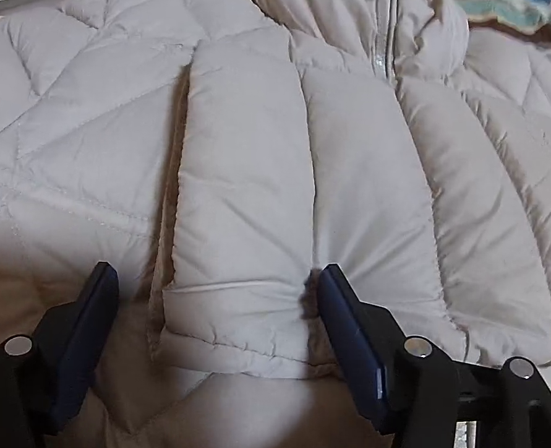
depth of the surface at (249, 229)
The surface at (249, 229) sits about 10.6 cm away.
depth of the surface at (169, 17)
The surface at (169, 17) sits about 15.9 cm away.
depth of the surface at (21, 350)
The surface at (21, 350) sits about 6.5 cm away.
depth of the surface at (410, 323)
The surface at (410, 323) sits about 10.6 cm away.
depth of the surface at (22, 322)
The surface at (22, 322) sits about 8.8 cm away.
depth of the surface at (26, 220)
The surface at (26, 220) sits about 9.6 cm away.
